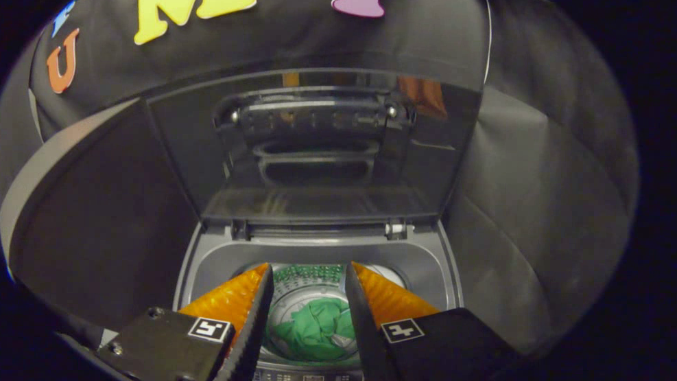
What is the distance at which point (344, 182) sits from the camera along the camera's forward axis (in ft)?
0.81

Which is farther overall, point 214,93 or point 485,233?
point 485,233

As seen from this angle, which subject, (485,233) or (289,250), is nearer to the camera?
(289,250)

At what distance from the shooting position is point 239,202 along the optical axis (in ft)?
0.84

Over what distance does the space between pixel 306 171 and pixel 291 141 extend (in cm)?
4.3

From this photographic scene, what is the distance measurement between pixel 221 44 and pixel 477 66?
673 millimetres

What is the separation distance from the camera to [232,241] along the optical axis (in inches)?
10.74

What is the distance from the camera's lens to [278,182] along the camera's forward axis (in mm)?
242

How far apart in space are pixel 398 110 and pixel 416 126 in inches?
1.11

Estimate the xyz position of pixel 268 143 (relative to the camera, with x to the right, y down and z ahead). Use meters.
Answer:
(-0.068, -0.052, 0.205)

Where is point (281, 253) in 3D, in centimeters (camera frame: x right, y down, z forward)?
(-7.7, 10.1, 28.7)

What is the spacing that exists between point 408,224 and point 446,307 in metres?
0.14

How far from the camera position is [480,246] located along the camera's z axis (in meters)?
0.52

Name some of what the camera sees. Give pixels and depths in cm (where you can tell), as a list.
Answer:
- grey top-loading washing machine (212, 260): 25.9 cm
- drum (309, 277)

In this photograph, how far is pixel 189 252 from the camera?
0.798 ft

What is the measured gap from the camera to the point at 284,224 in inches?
11.15

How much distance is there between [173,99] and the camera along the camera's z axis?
0.512 feet

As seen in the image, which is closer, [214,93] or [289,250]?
[214,93]
